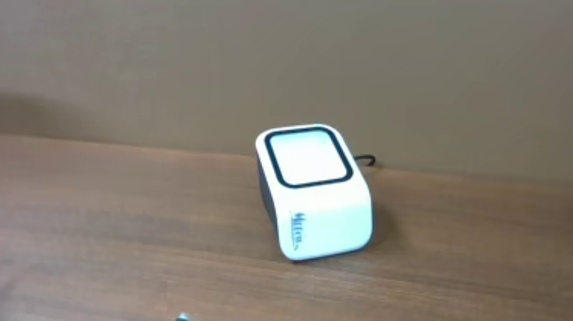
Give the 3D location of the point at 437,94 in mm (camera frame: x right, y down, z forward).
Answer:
(181, -79, 583)

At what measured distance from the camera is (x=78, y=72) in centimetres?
73.4

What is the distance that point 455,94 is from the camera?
1.889ft

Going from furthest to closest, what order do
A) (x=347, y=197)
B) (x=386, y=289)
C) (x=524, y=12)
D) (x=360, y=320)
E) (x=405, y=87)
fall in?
(x=405, y=87)
(x=524, y=12)
(x=347, y=197)
(x=386, y=289)
(x=360, y=320)

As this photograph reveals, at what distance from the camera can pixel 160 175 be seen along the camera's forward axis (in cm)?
64.1

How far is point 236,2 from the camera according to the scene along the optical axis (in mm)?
618

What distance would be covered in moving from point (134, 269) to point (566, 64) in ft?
1.62

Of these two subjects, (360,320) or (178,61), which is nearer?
(360,320)

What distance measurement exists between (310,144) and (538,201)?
0.27 meters

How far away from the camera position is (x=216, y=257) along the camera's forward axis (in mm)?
464

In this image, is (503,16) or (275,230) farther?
(503,16)

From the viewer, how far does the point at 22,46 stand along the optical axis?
0.75m

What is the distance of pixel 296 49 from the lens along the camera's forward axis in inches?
24.31

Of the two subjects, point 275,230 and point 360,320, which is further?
point 275,230

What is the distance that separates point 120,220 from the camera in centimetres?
53.8

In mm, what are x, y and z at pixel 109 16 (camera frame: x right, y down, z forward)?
(-229, -189, 682)

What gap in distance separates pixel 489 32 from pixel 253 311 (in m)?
0.39

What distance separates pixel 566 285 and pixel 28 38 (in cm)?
74.2

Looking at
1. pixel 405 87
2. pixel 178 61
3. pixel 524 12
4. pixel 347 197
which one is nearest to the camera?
pixel 347 197

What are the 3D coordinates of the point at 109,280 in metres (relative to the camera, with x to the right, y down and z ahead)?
(-0.151, 0.104, 0.440)

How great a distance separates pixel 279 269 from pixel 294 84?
276mm

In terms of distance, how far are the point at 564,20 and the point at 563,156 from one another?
159mm

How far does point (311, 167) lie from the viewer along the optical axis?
1.554ft
